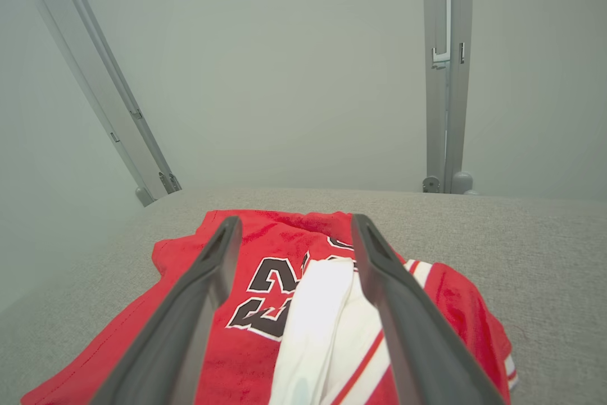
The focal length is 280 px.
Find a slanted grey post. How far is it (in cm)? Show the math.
Position in the image: (113, 112)
Edges: (91, 104), (128, 86)
Apparent size = sqrt((128 - 91)^2 + (104 - 86)^2) = 41 px
True size ≈ 13.9 cm
Distance = focal length * true size / apparent size = 280 * 13.9 / 41 = 94.9 cm
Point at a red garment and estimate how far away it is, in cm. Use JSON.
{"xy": [277, 239], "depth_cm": 32.0}
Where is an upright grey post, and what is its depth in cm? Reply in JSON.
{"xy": [440, 102], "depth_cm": 54.7}
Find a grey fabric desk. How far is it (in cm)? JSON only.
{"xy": [557, 270], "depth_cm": 21.9}
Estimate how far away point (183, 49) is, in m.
0.773
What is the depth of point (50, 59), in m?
0.782
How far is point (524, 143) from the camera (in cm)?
51.9
